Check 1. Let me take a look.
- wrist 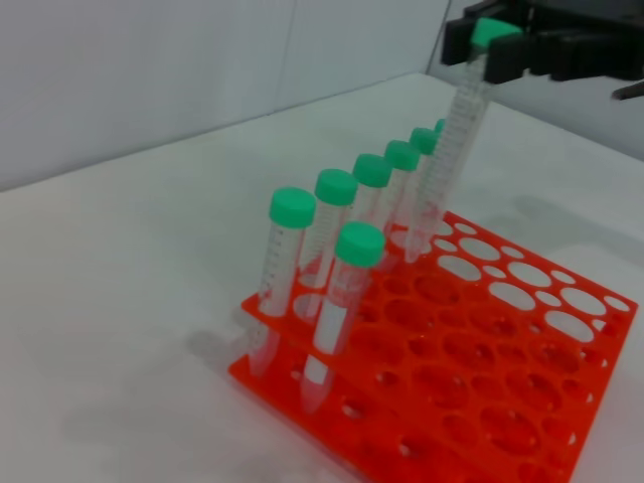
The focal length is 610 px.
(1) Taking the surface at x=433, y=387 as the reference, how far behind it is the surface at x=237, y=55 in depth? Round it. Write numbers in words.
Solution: twenty-seven centimetres
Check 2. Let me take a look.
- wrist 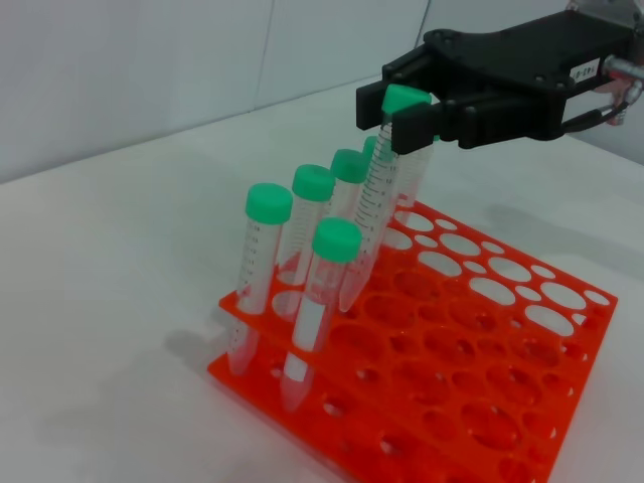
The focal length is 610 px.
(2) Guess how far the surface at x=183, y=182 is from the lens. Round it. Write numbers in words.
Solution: forty-eight centimetres
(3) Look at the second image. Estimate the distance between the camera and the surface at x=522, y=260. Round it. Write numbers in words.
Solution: forty-three centimetres
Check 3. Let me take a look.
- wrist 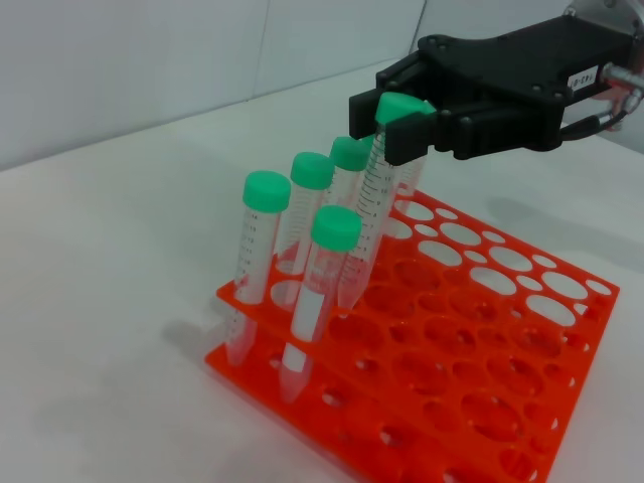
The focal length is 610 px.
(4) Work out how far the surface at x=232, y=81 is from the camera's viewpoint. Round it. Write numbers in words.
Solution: sixty centimetres
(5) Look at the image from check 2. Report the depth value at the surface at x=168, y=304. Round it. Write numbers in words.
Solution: thirty-five centimetres
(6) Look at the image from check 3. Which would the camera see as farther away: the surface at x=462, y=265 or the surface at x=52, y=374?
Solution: the surface at x=462, y=265
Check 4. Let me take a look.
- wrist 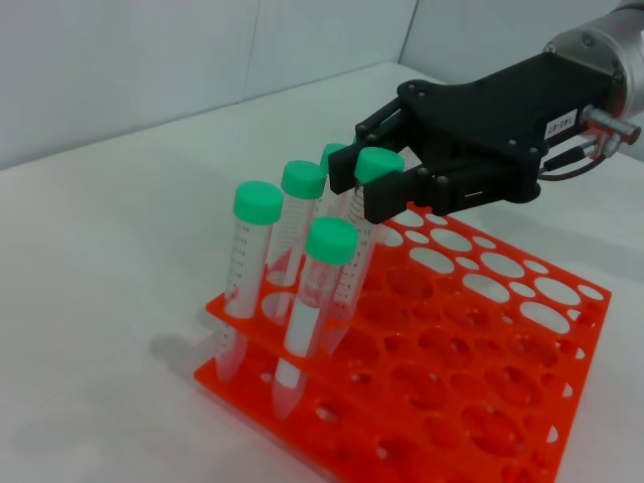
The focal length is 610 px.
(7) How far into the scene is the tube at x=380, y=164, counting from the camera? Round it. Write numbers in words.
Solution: twenty-six centimetres
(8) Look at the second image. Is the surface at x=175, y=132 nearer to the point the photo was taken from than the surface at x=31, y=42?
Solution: no
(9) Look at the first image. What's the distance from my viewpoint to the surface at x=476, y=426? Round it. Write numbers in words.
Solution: twenty-seven centimetres
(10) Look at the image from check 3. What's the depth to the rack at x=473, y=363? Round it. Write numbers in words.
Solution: thirty centimetres
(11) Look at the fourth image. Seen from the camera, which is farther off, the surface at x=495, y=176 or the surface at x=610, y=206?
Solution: the surface at x=610, y=206
